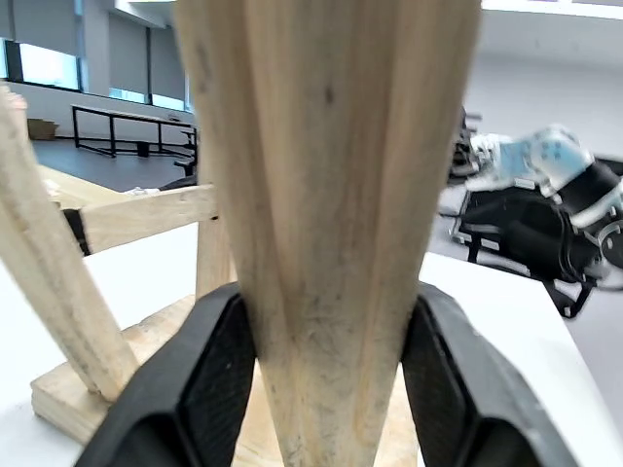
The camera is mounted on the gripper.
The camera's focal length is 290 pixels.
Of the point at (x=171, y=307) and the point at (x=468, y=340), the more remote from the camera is the point at (x=171, y=307).
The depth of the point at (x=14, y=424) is 18 cm.
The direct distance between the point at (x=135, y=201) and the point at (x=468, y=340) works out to 19 cm.
